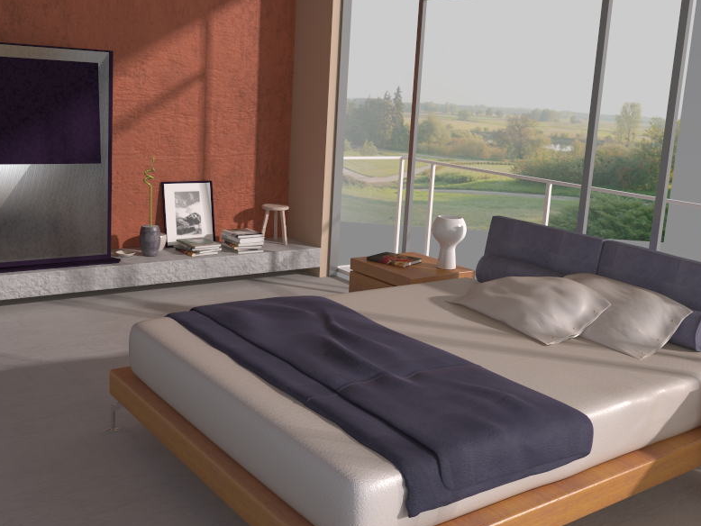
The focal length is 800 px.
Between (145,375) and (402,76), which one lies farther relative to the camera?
(402,76)

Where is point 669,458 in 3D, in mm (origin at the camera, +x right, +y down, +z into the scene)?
(1306, 801, 3262)

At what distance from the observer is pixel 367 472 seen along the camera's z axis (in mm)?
2430

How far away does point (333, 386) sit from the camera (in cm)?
299

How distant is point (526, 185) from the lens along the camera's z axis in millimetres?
23692

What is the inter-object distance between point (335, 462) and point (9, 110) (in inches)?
164

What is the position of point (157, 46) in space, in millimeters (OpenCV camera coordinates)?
(-1568, -1759, 6480)

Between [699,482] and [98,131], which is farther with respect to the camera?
[98,131]

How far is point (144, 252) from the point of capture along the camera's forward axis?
6.40 metres

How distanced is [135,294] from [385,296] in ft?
8.69

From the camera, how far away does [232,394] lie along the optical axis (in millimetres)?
2968

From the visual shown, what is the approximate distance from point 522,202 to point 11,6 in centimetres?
1955

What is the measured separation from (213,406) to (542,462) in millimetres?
1220

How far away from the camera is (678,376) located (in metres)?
3.39

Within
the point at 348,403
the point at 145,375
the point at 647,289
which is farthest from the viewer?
the point at 647,289

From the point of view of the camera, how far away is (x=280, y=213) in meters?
7.14

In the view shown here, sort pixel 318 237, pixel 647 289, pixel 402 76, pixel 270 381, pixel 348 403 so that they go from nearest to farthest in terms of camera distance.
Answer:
pixel 348 403 → pixel 270 381 → pixel 647 289 → pixel 318 237 → pixel 402 76

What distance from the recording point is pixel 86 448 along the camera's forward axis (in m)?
3.70

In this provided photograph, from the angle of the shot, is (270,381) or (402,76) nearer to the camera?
(270,381)

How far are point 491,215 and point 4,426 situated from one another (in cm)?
2103

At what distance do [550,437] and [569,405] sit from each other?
0.90ft

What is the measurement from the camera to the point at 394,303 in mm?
4308

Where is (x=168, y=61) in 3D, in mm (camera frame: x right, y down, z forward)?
(-1491, -1656, 6562)
